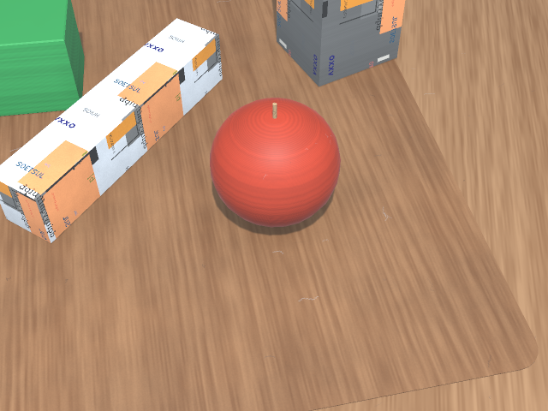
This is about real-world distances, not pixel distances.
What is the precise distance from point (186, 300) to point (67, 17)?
229mm

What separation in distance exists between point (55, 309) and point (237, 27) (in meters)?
0.29

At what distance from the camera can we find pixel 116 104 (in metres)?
0.50

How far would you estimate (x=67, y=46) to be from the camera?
52.0cm

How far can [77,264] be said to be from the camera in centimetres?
46.3

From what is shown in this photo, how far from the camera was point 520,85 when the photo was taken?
57.4cm

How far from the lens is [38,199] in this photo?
1.459 ft

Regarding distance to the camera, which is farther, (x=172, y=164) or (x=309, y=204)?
(x=172, y=164)

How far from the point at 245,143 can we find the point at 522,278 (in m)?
0.19

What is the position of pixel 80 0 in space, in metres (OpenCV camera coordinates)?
(-0.167, -0.177, 0.652)

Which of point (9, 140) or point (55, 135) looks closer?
point (55, 135)

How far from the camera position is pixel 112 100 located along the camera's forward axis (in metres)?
0.50

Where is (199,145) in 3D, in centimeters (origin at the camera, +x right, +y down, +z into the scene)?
(-5.3, -4.2, 53.1)

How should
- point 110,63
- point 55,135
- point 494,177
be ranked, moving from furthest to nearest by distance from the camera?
point 110,63
point 494,177
point 55,135

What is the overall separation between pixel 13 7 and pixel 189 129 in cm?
15.2

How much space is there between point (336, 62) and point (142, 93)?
15.0 cm

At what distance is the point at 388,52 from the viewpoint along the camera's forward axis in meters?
0.59

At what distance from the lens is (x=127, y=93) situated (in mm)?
504

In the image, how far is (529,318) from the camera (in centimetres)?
43.5

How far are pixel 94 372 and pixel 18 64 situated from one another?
231 mm

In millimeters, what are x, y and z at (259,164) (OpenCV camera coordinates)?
(-9, -23, 429)

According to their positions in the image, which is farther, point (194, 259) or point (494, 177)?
point (494, 177)

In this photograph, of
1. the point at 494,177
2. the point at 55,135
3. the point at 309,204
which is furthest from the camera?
the point at 494,177
